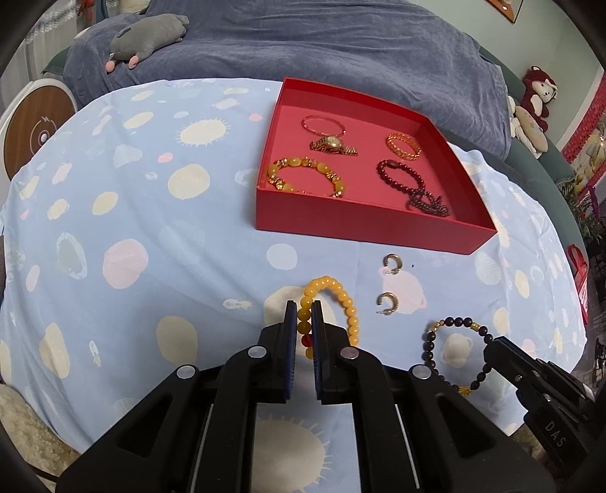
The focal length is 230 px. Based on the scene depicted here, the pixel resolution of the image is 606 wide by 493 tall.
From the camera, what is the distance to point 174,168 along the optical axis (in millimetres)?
211

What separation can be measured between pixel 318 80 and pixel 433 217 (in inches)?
30.07

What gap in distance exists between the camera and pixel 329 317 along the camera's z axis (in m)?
0.163

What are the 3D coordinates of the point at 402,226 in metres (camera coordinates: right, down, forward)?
(0.083, -0.016, 0.182)

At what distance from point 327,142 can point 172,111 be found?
242 millimetres

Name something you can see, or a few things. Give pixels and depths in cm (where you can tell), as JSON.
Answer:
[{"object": "pale blue cloth", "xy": [159, 235], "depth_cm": 16.9}, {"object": "red box", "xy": [364, 222], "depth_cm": 17.9}, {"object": "dark bead bracelet", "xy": [455, 353]}]

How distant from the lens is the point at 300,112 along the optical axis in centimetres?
30.6

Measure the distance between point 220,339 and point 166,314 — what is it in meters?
0.044

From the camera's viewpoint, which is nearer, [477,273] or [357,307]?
[357,307]

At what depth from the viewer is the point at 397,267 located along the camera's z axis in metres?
0.197

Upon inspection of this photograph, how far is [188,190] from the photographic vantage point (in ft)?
0.651

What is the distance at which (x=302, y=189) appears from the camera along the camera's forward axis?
0.728ft

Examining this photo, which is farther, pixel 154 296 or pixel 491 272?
pixel 491 272

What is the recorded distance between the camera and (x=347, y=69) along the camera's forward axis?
675 mm

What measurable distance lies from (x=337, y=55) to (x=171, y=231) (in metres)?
1.002

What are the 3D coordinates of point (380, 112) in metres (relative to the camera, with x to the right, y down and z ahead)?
(0.123, -0.213, 0.313)

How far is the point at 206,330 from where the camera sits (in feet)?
0.464

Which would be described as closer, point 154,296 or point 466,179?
point 154,296
